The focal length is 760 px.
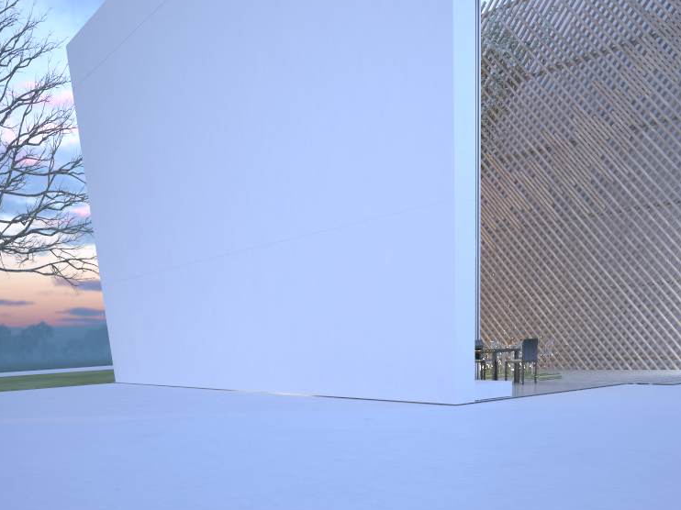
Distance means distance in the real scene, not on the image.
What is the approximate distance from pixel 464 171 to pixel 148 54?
529 centimetres

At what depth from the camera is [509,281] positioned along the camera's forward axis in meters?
10.2

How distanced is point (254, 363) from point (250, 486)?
5.39 m

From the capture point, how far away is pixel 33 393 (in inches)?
397

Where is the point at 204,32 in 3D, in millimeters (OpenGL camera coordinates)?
(-1299, 1942, -8861)

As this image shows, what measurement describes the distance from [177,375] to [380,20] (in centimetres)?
509

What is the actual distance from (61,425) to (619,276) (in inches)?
247

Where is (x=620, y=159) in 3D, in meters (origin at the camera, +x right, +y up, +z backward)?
(3.02, 0.95, -9.23)

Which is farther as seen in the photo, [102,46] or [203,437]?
[102,46]

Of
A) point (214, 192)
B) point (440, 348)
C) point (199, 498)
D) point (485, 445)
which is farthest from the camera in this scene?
point (214, 192)

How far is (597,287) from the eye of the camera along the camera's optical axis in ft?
30.6

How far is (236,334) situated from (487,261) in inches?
144

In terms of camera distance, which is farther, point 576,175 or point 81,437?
point 576,175

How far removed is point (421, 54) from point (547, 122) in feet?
14.2

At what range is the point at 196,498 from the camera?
2704mm

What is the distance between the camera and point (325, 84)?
713cm

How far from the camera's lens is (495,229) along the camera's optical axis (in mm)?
10458

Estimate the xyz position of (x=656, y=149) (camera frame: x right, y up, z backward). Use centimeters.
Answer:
(329, 102, -893)

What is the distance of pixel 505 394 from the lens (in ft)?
19.9

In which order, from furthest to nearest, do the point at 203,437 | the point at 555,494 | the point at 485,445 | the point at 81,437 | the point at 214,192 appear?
the point at 214,192 > the point at 81,437 > the point at 203,437 > the point at 485,445 > the point at 555,494

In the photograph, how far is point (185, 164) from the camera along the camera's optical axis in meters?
9.38

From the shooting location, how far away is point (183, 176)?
9.46 meters

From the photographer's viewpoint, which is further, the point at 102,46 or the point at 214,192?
the point at 102,46
